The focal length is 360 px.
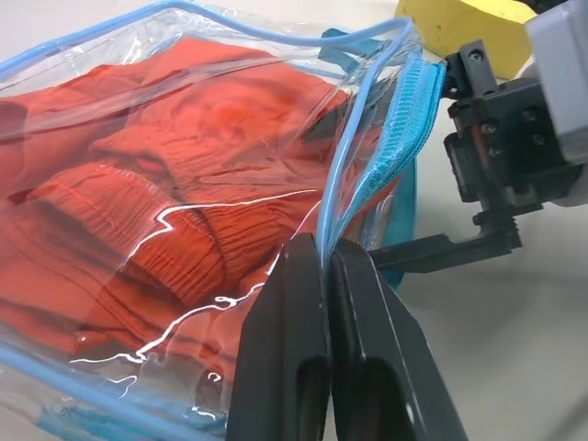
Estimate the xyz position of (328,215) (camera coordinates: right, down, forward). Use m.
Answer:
(0.009, -0.002, 0.093)

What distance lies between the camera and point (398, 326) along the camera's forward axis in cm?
6.3

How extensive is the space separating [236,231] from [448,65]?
0.113 metres

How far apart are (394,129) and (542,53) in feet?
0.175

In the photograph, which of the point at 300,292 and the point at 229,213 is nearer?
the point at 300,292

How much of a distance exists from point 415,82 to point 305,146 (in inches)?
2.34

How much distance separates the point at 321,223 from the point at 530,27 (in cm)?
9.4

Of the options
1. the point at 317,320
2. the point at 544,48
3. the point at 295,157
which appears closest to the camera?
the point at 317,320

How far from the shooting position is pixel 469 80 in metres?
0.147

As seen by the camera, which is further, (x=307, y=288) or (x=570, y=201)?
(x=570, y=201)

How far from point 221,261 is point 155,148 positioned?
0.211 ft

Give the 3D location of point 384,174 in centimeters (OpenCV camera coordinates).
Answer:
(2.5, -1.3, 10.0)

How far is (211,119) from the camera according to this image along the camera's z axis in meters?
0.173

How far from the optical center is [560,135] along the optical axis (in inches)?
4.50

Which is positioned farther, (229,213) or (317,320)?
(229,213)

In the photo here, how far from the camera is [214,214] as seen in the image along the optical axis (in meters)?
0.131

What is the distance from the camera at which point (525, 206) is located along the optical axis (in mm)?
140

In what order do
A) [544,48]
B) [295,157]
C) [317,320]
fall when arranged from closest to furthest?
[317,320]
[544,48]
[295,157]

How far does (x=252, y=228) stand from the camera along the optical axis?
13.0 centimetres

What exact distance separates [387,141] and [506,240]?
0.073m

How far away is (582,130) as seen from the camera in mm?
108

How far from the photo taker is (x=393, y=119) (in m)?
0.110

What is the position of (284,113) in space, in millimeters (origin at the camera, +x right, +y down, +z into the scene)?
(-5, -54, 180)
